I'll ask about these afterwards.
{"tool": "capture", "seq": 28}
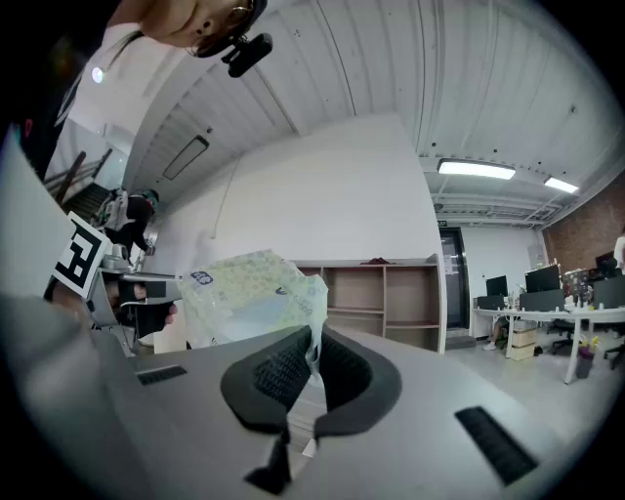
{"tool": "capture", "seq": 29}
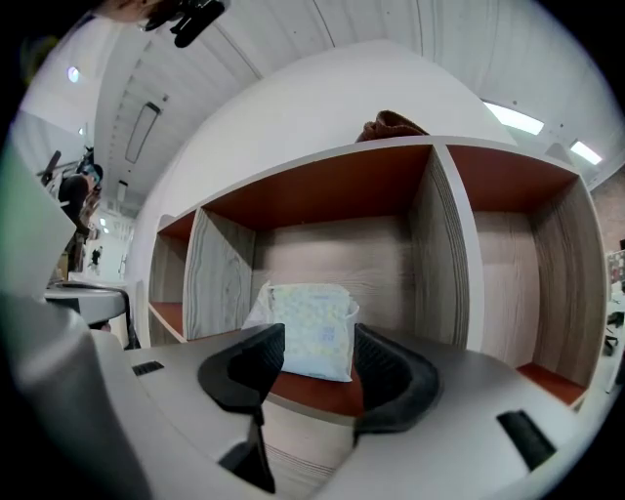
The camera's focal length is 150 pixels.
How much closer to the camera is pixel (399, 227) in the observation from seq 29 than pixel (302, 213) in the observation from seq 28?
89.3 cm

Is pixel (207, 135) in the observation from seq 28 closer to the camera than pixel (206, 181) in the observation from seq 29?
no

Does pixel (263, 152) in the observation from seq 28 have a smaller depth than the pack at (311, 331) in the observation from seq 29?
no

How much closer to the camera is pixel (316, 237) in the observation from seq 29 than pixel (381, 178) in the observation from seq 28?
70.1 cm

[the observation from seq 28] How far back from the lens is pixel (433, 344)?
approx. 51.5 cm

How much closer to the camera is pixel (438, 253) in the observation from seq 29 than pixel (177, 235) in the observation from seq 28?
182.9 cm

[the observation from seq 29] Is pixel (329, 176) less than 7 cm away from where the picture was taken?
no

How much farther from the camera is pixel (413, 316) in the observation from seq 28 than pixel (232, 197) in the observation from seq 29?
48.5 cm

